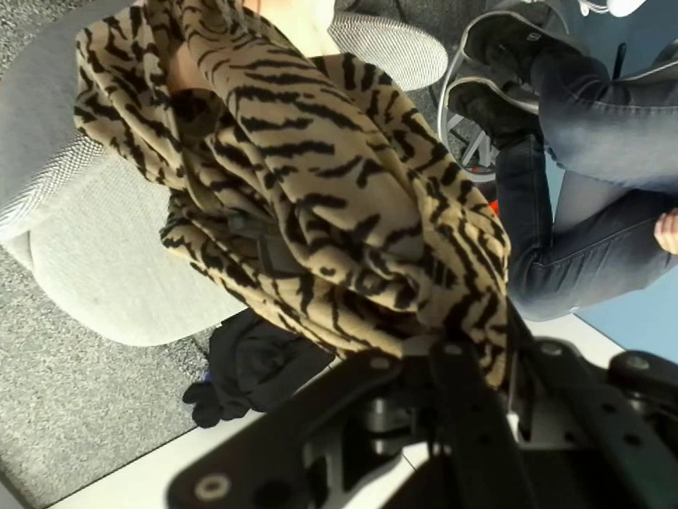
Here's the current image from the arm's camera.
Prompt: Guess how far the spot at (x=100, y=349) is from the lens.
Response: 137.4 centimetres.

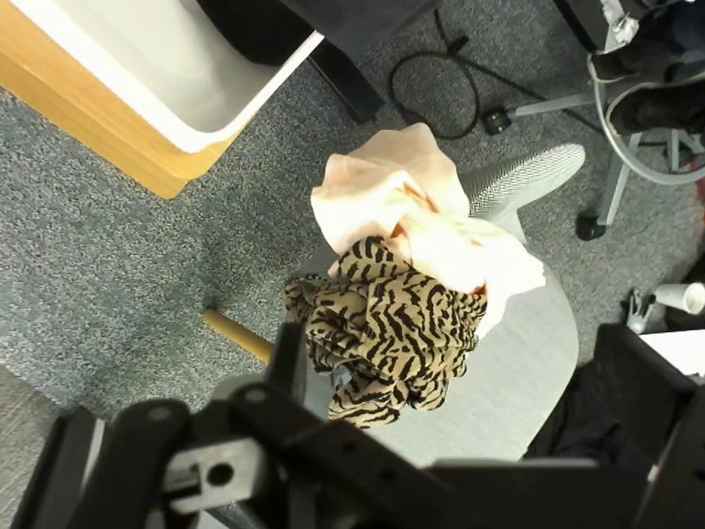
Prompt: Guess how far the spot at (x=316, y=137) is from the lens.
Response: 117.3 centimetres.

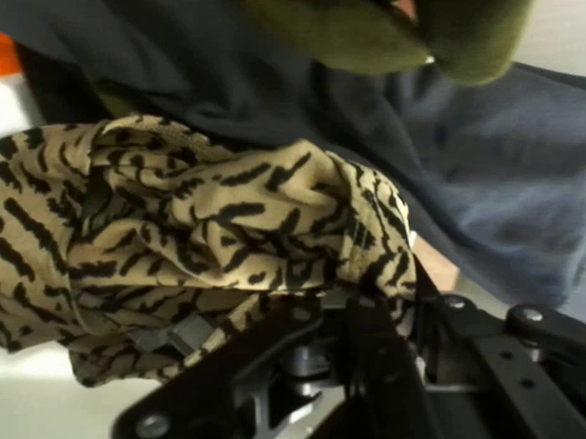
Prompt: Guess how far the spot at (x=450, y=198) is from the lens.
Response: 16.7 centimetres.

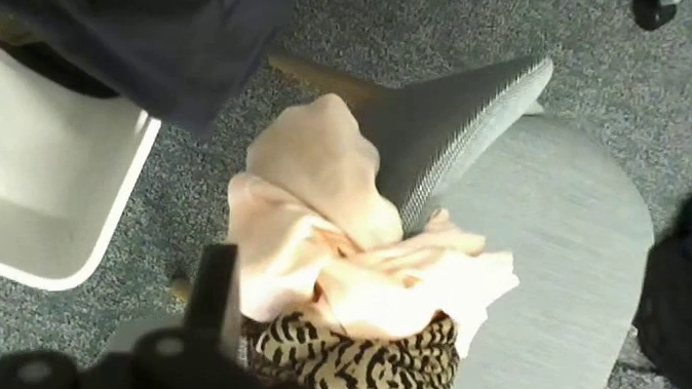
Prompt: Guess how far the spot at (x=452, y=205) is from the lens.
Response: 88.6 centimetres.

